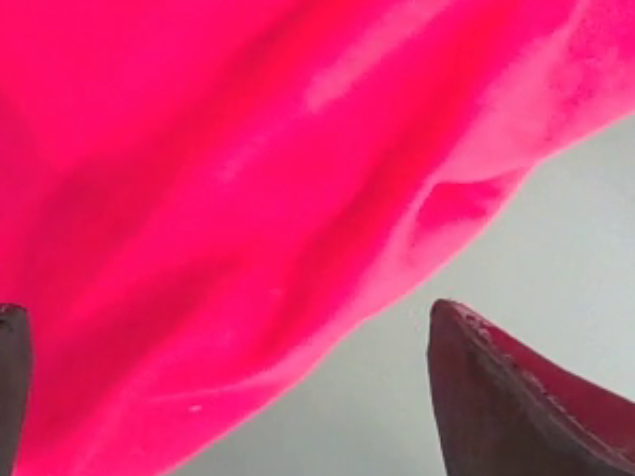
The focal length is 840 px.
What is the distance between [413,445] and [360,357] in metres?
0.04

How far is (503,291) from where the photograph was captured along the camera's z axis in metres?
0.24

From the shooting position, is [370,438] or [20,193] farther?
[370,438]

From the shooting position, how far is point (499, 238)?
23.3 centimetres

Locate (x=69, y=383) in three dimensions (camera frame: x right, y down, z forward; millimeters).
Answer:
(-59, 35, 195)

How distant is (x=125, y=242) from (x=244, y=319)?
34 millimetres

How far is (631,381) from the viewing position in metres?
0.28

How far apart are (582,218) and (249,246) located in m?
0.10

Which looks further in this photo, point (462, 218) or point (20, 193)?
point (462, 218)

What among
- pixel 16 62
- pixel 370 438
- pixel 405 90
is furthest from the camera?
pixel 370 438

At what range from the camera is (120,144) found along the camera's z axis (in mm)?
180

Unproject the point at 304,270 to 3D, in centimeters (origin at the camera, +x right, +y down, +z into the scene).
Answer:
(-0.3, 0.7, 19.7)

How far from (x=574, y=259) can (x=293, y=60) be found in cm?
11.2

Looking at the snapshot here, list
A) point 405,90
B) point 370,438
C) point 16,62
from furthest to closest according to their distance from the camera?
point 370,438, point 405,90, point 16,62

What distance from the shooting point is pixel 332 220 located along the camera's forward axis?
0.640 feet

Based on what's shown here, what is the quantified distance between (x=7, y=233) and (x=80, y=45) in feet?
0.15

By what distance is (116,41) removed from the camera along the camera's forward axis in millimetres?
169

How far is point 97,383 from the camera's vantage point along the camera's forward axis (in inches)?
7.64

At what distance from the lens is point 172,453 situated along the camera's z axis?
212 mm

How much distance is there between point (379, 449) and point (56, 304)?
0.12 metres

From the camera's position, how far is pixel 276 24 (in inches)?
6.89

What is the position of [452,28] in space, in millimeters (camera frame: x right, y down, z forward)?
(28, -45, 182)

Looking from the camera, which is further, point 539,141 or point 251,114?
point 539,141
